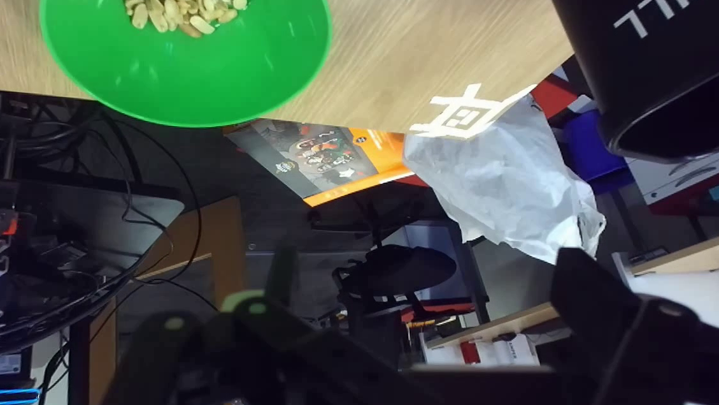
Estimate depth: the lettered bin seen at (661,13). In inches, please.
9.7 in, roughly.
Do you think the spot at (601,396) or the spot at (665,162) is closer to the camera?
Looks like the spot at (601,396).
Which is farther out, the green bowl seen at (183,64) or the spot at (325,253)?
The farther one is the spot at (325,253).
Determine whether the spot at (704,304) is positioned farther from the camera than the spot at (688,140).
yes
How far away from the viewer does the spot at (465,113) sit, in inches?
Estimated at 20.8 in.
